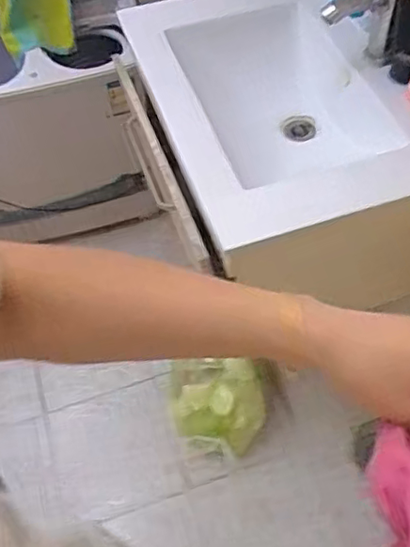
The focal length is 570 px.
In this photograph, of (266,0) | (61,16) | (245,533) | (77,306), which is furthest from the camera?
(245,533)

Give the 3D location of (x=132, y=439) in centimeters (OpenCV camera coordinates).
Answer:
(-17.7, 39.9, 142.6)

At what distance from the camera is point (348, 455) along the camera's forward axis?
141.5 centimetres

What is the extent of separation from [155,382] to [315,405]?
1.315ft

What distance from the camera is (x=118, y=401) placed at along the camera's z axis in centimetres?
145.0

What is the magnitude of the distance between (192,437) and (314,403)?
0.329 m

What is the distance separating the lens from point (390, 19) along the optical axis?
2.916 ft

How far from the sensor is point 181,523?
137.3 centimetres

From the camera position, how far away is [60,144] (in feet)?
4.425

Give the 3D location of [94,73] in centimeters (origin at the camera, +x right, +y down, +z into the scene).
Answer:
(-23.1, -41.7, 116.7)

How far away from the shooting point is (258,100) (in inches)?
41.51

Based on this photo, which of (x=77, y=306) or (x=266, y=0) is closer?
(x=77, y=306)

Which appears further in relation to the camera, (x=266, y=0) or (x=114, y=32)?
(x=114, y=32)

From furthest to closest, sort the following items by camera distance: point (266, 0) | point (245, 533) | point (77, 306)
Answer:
point (245, 533) > point (266, 0) > point (77, 306)

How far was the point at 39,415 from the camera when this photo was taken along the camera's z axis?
145.0 cm

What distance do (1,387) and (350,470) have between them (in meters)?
0.871

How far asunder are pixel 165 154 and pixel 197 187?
8.6 cm

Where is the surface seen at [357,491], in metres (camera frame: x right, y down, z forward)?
(0.352, 0.499, 1.374)

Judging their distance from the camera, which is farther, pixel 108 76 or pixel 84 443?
pixel 84 443

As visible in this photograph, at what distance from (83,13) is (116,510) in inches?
44.79

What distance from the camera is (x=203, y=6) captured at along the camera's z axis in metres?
1.021

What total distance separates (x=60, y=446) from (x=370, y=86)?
1.075 m

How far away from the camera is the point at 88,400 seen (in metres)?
1.452
